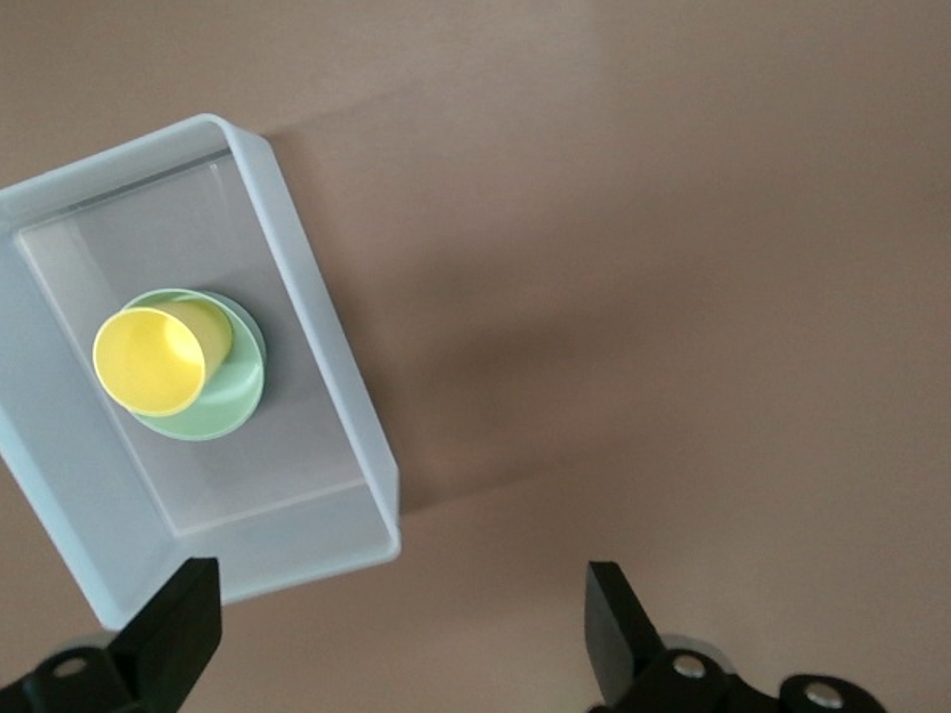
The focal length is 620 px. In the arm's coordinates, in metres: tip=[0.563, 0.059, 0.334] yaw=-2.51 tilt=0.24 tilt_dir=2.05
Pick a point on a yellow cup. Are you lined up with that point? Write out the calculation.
Yellow cup: at (158, 353)
Spot straight below the gripper: (446, 277)
Gap right in the image ~ -0.204 m
Gap up in the image ~ -0.035 m
Image right, in the arm's axes = (cos(yaw), sin(yaw)) = (cos(-2.51), sin(-2.51)) = (-0.807, -0.590)
Image up, in the arm's axes = (-sin(yaw), cos(yaw)) = (0.590, -0.807)
Move = gap right * image right + gap up * image up = -0.204 * (-0.807, -0.590) + (-0.035) * (0.590, -0.807) = (0.144, 0.149) m
Target = tip + move = (0.563, 0.059) + (0.144, 0.149) = (0.707, 0.208) m
Distance to move = sqrt(0.144**2 + 0.149**2) = 0.207 m
Lined up (within 0.02 m)? 0.207 >= 0.02, so no
